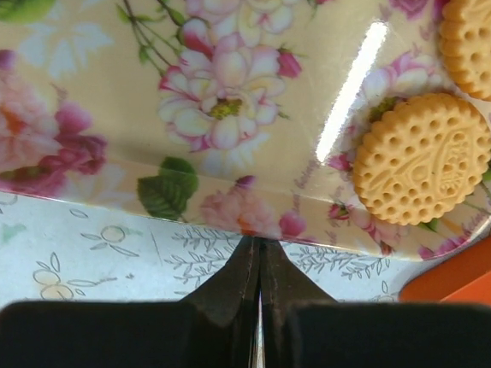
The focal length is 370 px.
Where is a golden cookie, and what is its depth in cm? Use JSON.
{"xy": [423, 150], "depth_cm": 11.7}
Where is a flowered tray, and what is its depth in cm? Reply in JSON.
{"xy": [164, 101], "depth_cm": 11.0}
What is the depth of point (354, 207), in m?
0.14
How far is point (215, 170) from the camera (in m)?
0.13
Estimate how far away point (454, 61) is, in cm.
10.4
